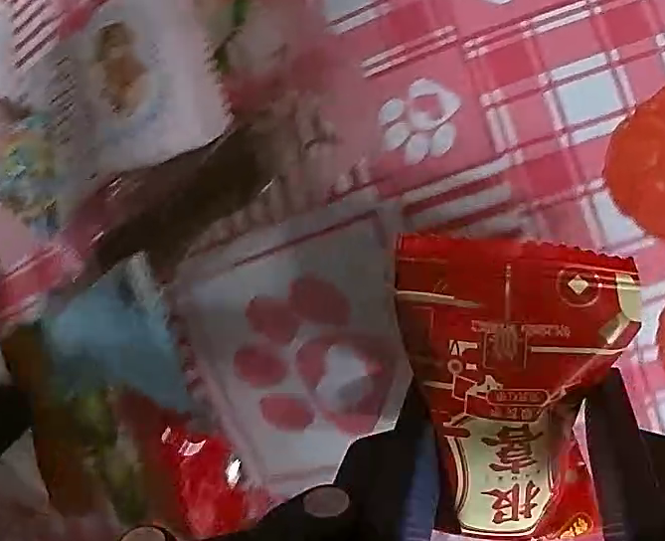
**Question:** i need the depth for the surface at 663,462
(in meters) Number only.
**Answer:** 0.077

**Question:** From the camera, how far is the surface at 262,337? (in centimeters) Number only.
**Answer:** 15.7

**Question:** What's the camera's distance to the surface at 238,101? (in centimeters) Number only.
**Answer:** 14.7

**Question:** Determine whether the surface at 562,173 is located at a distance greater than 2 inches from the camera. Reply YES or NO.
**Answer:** YES

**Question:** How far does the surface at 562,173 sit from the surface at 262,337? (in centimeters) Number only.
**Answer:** 8.4

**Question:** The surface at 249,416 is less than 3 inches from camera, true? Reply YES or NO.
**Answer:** NO

